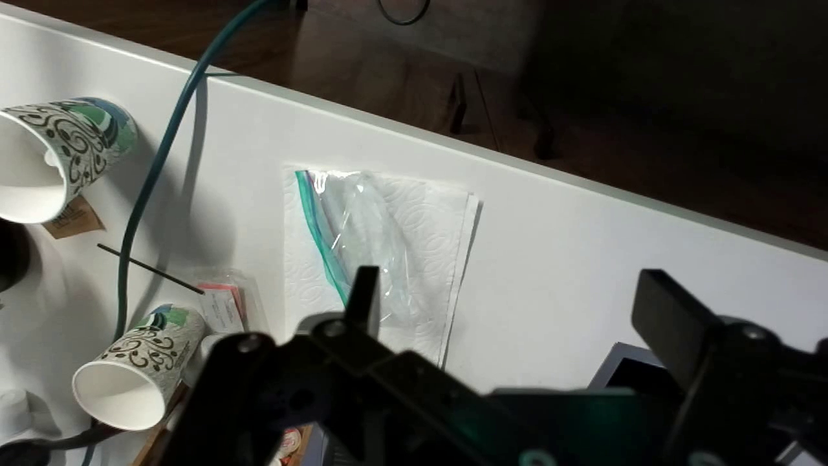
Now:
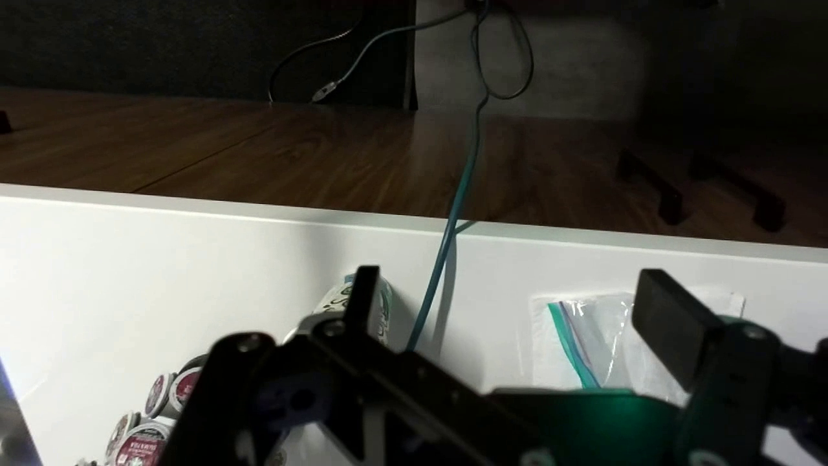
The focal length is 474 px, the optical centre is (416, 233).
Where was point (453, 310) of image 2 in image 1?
[203, 164]
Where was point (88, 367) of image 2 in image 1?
out of view
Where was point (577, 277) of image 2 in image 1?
[329, 150]
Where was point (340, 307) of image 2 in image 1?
[33, 110]
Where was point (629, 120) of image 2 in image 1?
[512, 76]
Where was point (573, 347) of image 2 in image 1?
[315, 221]
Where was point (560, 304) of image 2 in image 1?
[306, 173]
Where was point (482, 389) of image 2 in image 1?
[233, 258]
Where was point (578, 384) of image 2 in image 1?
[326, 266]
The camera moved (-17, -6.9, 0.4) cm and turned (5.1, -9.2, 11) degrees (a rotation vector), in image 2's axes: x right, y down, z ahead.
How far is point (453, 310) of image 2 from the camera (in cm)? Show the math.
Match in image 1: (203, 164)
Lens distortion: small
Without the rotation = (203, 164) rotated by (-5.1, 9.2, -11) degrees = (285, 241)
Shift in x = 285 - 453 = -168 px
Pixels from centre = 285 - 416 = -131 px
Depth = (focal length · move right - pixels from centre · move ahead) / shift = (474 · (-17) - (-131) · 0.4) / (-168) = (-8058 - (-52.4)) / (-168) = -8005.6 / (-168) = 47.7 cm
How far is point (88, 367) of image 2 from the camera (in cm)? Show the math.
Match in image 1: out of view, so can't triangulate
Depth ≈ 57.8 cm
